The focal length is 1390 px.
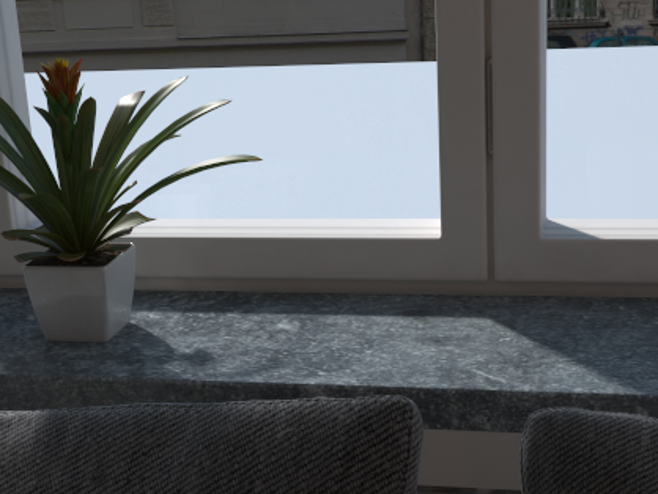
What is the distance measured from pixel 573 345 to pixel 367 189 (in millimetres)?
46278

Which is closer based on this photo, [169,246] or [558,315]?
[558,315]

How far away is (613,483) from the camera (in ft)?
3.66

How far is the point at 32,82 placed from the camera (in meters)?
58.1

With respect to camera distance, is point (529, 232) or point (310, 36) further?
point (310, 36)

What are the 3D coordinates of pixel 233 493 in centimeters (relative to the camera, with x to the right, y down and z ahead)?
(-8, 21, 119)

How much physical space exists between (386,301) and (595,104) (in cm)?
4944

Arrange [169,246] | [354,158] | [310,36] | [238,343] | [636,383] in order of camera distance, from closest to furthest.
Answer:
[636,383], [238,343], [169,246], [354,158], [310,36]

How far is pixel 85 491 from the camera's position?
1221mm

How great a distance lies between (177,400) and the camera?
150cm

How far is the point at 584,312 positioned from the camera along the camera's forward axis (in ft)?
5.38

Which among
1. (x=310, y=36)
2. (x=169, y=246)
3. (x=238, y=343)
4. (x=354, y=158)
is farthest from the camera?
(x=310, y=36)

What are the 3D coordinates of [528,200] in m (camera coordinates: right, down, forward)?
(0.24, -0.05, 1.68)

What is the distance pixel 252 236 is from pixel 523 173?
349mm

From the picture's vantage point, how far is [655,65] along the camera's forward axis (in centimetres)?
5231

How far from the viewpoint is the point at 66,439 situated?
1.26 meters

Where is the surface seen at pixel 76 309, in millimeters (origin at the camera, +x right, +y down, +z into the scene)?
(-295, 73, 1613)

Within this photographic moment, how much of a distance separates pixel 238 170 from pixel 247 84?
7.40 metres

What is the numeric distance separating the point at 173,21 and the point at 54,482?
5811cm

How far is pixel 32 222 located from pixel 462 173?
34513 millimetres

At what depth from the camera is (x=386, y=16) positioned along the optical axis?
56411 mm

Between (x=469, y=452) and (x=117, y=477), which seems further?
(x=469, y=452)

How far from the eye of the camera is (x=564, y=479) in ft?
3.72
